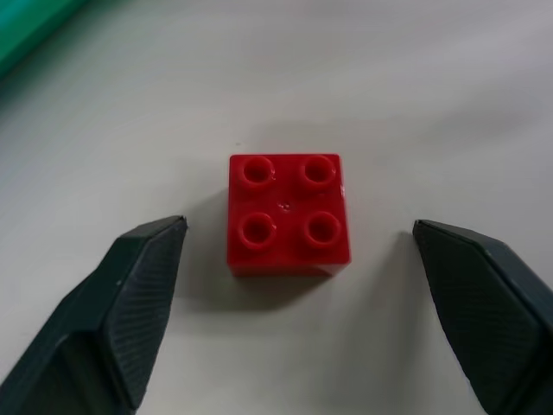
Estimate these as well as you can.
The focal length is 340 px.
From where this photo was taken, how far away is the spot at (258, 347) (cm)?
That's 9.7 centimetres.
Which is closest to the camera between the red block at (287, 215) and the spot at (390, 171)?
That would be the red block at (287, 215).
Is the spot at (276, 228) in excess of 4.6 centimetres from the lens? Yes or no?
Yes.
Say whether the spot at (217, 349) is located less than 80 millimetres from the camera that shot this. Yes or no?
No.
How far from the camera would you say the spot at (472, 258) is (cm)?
The depth is 7.2 centimetres.
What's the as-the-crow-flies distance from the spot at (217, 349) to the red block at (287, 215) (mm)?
They're about 43 millimetres apart.
